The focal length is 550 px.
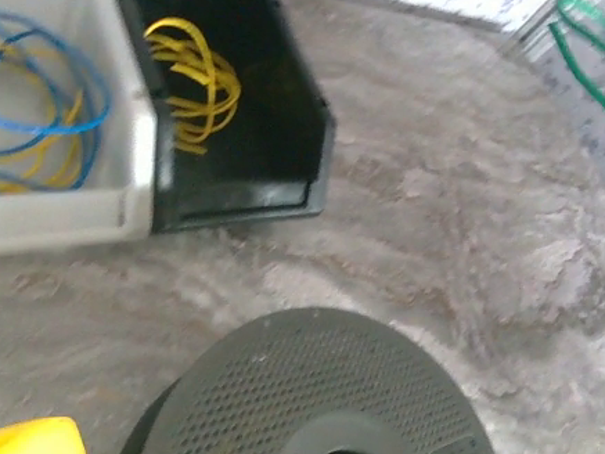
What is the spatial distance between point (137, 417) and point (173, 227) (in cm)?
10.5

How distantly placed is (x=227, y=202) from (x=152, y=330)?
8.6 cm

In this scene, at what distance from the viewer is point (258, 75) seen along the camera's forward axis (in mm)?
409

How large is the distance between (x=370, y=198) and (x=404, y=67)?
20.6cm

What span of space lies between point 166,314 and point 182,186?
0.249 ft

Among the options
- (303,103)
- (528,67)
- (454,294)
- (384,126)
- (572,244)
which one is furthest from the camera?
(528,67)

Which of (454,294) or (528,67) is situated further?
(528,67)

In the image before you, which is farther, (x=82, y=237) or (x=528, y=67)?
(x=528, y=67)

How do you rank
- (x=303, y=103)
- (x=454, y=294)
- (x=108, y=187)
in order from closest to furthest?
(x=108, y=187), (x=303, y=103), (x=454, y=294)

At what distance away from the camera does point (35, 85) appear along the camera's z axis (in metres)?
0.349

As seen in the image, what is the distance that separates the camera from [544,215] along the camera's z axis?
0.575 meters

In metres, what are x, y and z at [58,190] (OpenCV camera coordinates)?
(-0.134, -0.020, 0.310)

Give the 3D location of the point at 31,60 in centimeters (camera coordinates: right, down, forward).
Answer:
(-16.6, -10.2, 34.6)

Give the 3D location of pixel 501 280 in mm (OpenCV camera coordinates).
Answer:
(183, 49, 484)

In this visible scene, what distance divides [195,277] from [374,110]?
0.265m

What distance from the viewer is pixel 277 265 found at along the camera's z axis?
0.377 m

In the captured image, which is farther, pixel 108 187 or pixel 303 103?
pixel 303 103

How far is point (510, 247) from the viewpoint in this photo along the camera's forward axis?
0.515m

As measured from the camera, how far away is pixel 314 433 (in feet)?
0.836

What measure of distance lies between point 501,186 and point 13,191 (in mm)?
450

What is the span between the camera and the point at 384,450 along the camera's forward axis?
10.55 inches

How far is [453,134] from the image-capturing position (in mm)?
564

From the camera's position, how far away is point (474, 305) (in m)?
0.451
